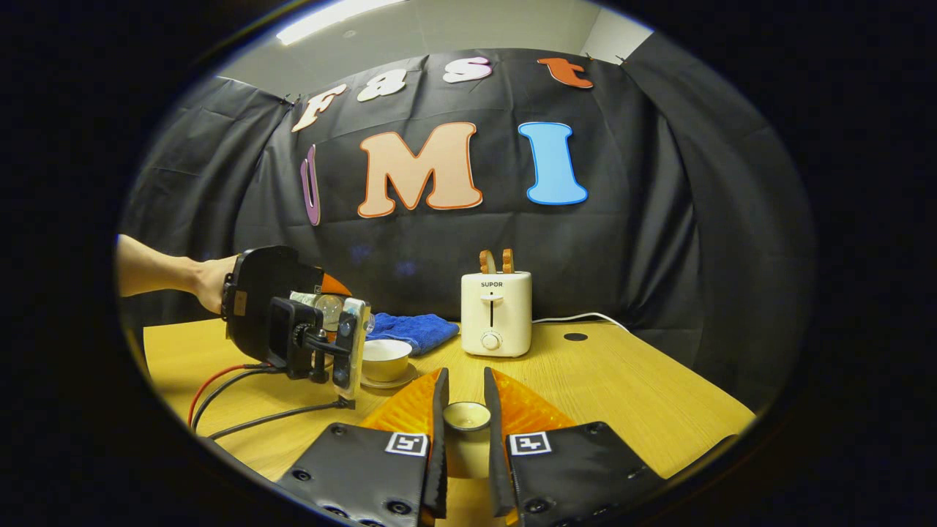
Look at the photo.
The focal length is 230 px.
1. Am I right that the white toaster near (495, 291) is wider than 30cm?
nope
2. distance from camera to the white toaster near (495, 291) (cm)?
39.6cm
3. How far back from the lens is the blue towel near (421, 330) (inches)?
18.2in
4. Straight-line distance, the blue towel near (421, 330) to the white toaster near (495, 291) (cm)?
18.9cm
